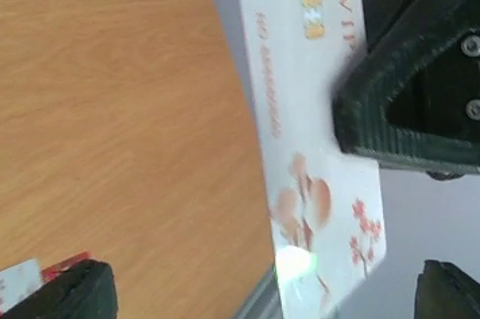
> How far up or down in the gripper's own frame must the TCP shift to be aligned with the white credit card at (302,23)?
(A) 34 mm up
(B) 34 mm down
(A)
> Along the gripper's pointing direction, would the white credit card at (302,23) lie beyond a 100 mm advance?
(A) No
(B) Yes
(A)
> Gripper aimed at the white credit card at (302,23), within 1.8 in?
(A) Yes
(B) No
(A)
